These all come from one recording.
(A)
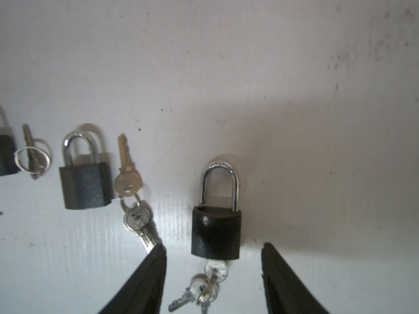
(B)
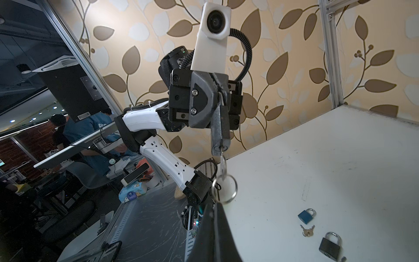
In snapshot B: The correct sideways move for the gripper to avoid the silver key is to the left.
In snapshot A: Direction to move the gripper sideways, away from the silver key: right.
